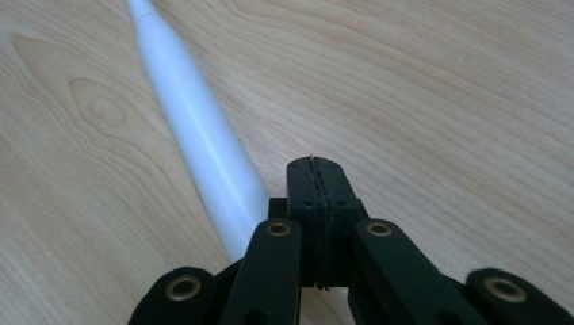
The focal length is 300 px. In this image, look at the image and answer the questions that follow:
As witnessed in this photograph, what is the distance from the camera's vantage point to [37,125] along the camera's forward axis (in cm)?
15.3

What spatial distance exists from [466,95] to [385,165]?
5.7cm

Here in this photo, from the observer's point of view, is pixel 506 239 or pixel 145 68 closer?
pixel 506 239

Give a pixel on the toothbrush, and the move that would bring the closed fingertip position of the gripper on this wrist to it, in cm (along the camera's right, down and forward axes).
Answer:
(196,136), offset (-4.9, -1.8, 1.9)

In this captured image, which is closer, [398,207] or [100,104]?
[398,207]

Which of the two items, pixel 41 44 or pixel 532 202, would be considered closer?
pixel 532 202

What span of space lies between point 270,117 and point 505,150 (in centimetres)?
11.0

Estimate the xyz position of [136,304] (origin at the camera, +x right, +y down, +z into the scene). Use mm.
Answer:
(-61, 58, 119)

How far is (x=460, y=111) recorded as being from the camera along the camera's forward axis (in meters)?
0.14

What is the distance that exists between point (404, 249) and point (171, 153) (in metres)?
0.12

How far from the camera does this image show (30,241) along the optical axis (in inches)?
5.15

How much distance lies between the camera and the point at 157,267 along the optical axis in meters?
0.12

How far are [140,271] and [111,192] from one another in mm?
40

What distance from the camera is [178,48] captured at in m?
0.15

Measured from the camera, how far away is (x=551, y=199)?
0.12 m

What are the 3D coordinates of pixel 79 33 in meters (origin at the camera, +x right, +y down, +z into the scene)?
(-0.124, -0.077, 0.175)

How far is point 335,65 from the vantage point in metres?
0.15

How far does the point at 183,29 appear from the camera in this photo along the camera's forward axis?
17.1 centimetres
